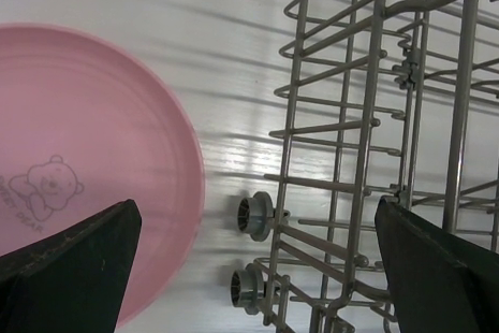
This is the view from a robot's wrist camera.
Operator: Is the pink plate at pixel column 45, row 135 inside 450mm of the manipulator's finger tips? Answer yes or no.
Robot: yes
